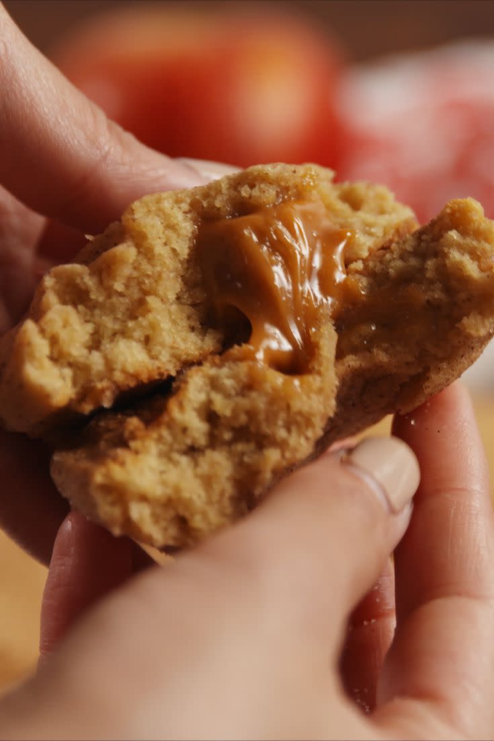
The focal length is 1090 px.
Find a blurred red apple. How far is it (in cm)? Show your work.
Location: (212, 81)
Endpoints: (54, 50), (334, 105)
Span in pixels = √((334 − 54)² + (105 − 50)²) = 285 px
Real span ≈ 7.5 cm
Depth = focal length × real span ÷ span in pixels = 1090 × 7.5 ÷ 285 = 28.7 cm
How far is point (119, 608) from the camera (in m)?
0.103
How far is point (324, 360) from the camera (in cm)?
12.8
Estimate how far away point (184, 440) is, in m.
0.123
